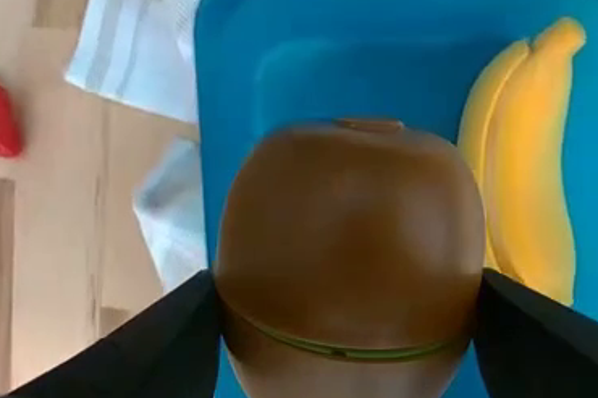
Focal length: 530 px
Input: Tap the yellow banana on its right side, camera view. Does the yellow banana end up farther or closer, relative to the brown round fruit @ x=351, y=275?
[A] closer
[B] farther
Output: [A]
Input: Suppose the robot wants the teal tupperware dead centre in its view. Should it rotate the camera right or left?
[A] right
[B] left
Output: [A]
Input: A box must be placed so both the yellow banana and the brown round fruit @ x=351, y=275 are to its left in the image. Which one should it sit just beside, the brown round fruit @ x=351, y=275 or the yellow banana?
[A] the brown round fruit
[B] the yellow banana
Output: [B]
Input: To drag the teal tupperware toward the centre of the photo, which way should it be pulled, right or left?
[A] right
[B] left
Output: [B]
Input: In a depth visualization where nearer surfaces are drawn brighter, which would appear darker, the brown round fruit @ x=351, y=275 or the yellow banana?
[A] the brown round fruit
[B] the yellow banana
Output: [B]
